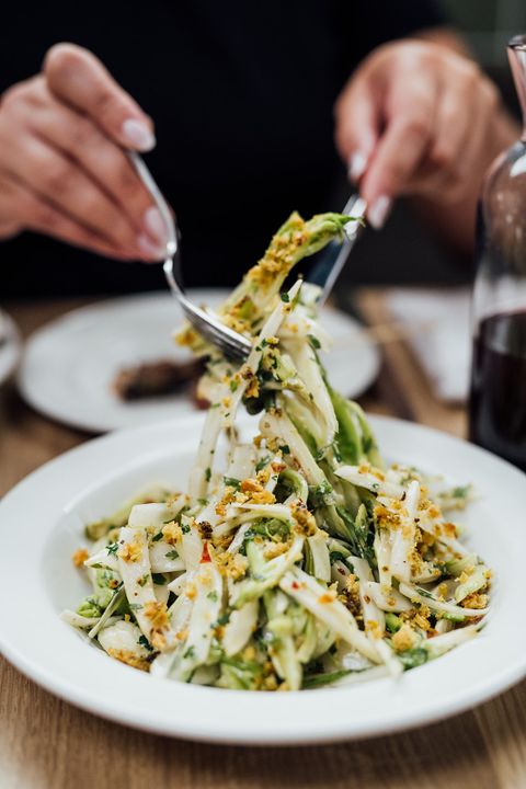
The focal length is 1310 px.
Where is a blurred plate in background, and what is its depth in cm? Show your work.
Location: (140, 339)
Opposite edges: (22, 368), (374, 345)
Size in pixels = √((374 - 22)² + (368 - 345)²) = 353 px
Physical size ≈ 21.5 cm
Depth = focal length · physical size / size in pixels = 1310 · 21.5 / 353 = 79.8 cm
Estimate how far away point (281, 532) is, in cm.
54.6
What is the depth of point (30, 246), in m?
0.99
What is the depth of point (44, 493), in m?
0.61
